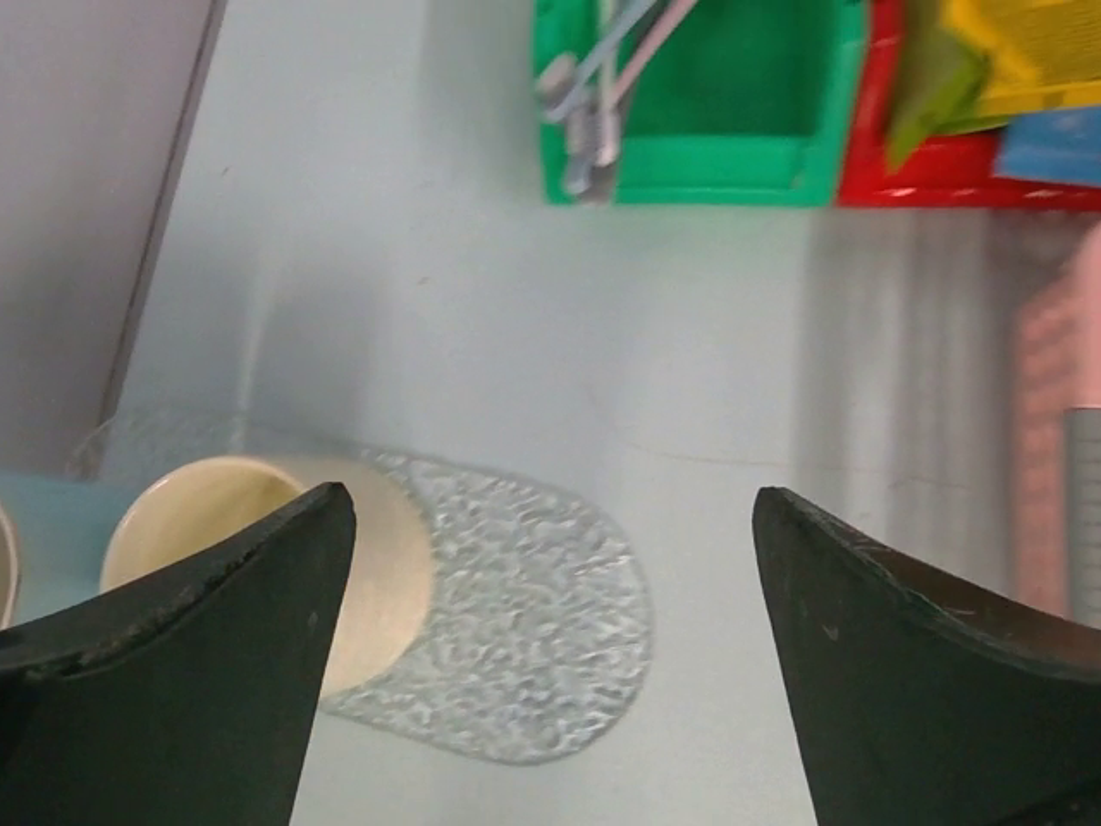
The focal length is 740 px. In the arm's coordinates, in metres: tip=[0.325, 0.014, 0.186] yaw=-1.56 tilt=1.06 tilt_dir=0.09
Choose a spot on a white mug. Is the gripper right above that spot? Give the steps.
White mug: pixel (222, 491)
Spot straight below the gripper: (614, 530)
Offset right in the image: about -0.153 m
Offset up in the image: about 0.016 m
Image right, in the arm's axes = (cos(yaw), sin(yaw)) = (cos(-1.56), sin(-1.56)) = (0.011, -1.000)
Image up, in the arm's axes = (-sin(yaw), cos(yaw)) = (1.000, 0.011)
Move = offset right * image right + offset up * image up = -0.153 * (0.011, -1.000) + 0.016 * (1.000, 0.011) = (0.014, 0.153) m
Target = tip + move = (0.325, 0.014) + (0.014, 0.153) = (0.339, 0.167) m
Distance to move = sqrt(0.014^2 + 0.153^2) = 0.154 m
Lined up (within 0.02 m)? 0.154 >= 0.02, so no
